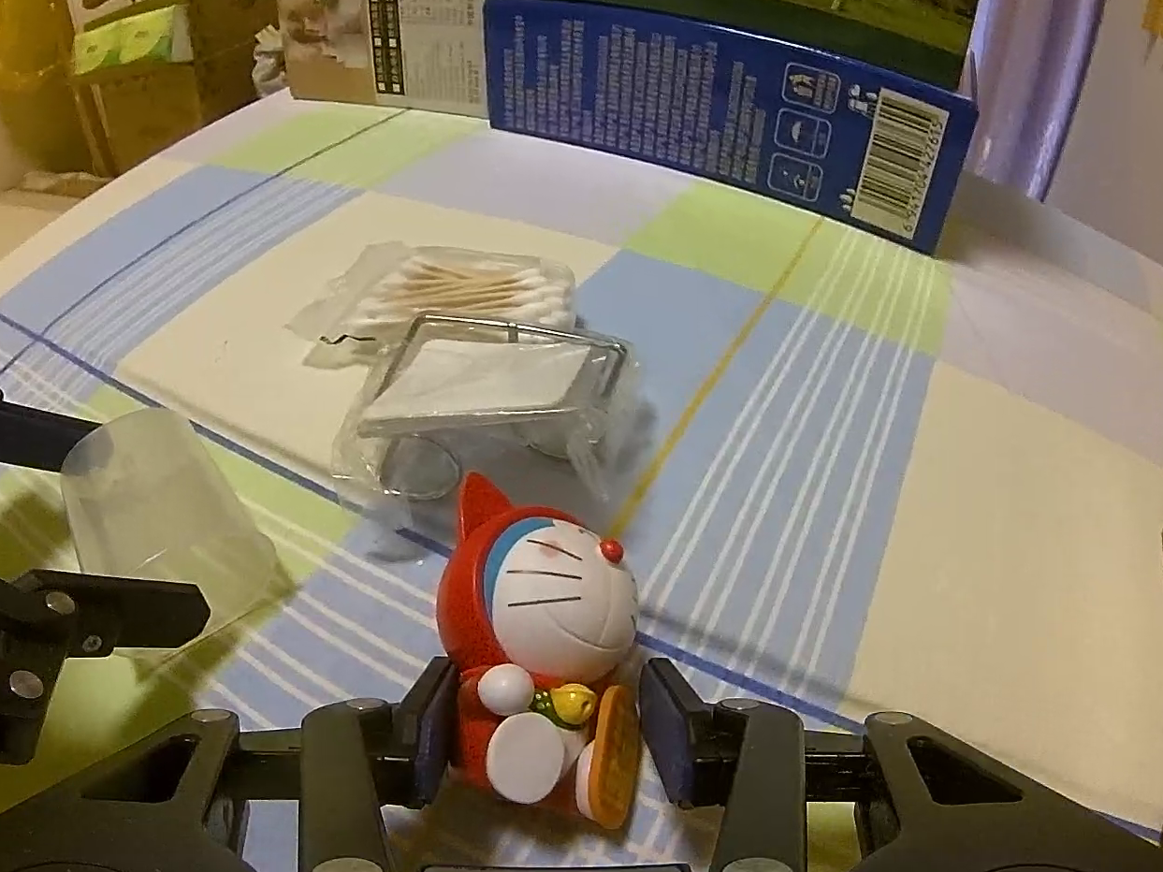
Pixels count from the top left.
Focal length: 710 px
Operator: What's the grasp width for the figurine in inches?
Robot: ~1.4 inches
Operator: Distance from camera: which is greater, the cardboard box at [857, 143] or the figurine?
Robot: The cardboard box
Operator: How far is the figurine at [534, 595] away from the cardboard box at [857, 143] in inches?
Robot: ~11.9 inches
